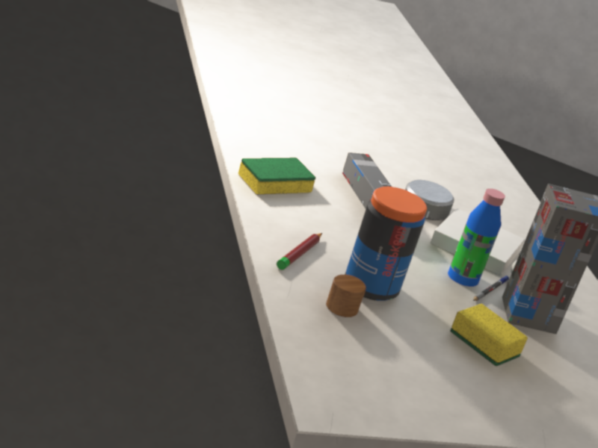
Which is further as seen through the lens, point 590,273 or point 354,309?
point 590,273

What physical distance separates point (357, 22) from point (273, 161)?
0.975m

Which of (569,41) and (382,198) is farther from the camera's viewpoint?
(569,41)

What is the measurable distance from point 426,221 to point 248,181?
1.007 ft

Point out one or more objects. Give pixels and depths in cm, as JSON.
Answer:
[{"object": "box", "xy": [552, 259], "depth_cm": 156.9}, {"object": "pen", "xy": [490, 288], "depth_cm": 168.5}]

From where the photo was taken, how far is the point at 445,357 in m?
1.501

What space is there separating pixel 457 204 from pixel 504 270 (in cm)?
21.0

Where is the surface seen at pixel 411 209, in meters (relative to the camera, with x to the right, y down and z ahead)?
(0.156, -0.020, 1.527)

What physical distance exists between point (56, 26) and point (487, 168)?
273.3 centimetres

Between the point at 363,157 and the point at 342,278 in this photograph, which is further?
the point at 363,157

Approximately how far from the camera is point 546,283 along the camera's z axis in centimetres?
158.8

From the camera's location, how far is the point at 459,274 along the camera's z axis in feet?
5.520

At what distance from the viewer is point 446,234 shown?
69.45 inches

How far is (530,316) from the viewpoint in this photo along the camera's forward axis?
1615mm

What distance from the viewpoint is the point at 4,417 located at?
237.8cm

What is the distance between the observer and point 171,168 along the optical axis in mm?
3587

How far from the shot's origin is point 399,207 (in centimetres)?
152.2

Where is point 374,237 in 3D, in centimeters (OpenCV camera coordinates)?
(10.5, 1.9, 153.6)
